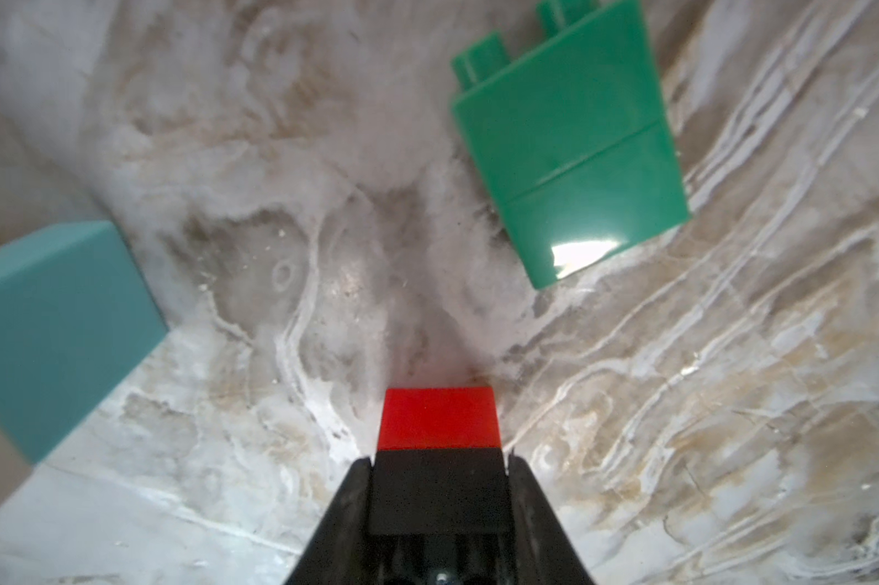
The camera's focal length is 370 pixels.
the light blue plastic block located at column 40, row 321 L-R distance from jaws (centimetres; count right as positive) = -7.8
